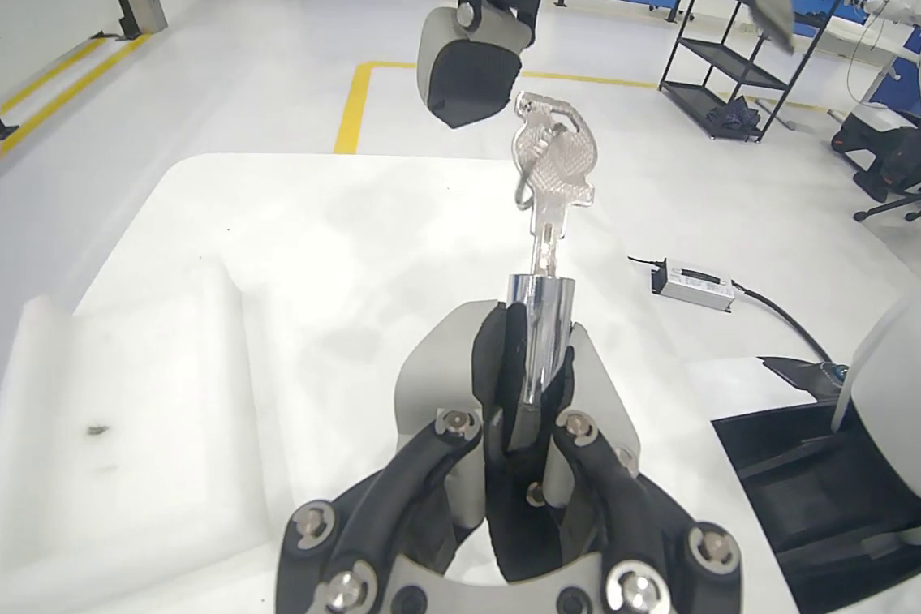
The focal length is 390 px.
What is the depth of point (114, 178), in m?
1.51
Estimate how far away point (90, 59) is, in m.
2.27
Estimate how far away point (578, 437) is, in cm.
8.9
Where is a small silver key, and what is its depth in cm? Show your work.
Pixel: (553, 157)
Opposite edges: (519, 184), (590, 184)
Size in pixels = 590 - 519 = 71 px
Actual size ~ 2.1 cm
Distance from the camera = focal length * actual size / size in pixels = 390 * 2.1 / 71 = 11.5 cm
